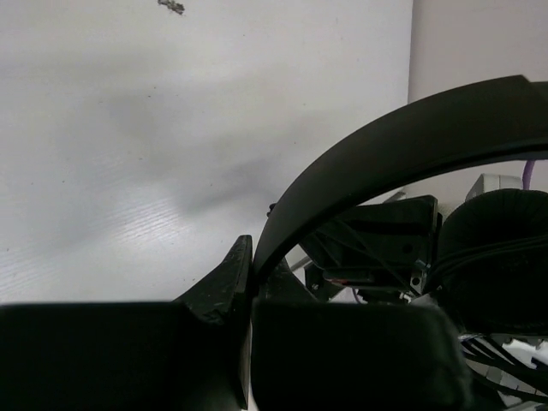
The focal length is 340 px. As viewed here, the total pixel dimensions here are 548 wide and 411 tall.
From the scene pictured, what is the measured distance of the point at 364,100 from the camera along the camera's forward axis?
2.043 ft

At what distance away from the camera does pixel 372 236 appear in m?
0.26

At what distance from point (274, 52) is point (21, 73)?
28.5 cm

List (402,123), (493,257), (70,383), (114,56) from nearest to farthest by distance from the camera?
(70,383) → (402,123) → (493,257) → (114,56)

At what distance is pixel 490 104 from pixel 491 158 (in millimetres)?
15

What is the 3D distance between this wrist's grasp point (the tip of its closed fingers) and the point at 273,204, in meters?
0.35

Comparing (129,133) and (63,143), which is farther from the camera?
(129,133)

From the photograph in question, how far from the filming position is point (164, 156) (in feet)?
1.19

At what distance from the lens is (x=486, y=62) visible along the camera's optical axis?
633 millimetres

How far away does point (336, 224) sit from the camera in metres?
0.27

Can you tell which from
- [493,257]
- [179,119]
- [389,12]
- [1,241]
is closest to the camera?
[493,257]

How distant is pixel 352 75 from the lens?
0.58 m

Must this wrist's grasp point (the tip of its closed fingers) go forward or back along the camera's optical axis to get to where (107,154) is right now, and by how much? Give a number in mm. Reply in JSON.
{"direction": "forward", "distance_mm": 169}

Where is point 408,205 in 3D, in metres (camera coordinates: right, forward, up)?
(0.103, 0.258, 0.002)

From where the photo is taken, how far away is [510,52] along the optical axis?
604 millimetres

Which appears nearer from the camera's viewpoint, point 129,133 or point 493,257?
point 493,257

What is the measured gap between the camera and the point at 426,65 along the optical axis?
70.8cm

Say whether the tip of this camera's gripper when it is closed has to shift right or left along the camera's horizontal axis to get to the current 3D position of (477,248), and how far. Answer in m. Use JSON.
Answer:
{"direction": "right", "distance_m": 0.102}

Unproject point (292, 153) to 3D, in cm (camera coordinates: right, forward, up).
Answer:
(2.8, 51.0, 8.3)

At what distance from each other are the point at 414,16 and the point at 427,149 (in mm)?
780

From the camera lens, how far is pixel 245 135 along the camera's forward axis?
0.44m

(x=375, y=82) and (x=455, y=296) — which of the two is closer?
(x=455, y=296)

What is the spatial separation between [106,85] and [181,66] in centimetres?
8.3

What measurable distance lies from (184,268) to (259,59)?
279 millimetres

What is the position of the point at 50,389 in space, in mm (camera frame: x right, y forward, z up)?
(-20, 29, -16)

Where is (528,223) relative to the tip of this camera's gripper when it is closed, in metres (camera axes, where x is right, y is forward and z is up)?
(0.122, 0.002, 0.010)

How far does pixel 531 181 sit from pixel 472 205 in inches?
24.41
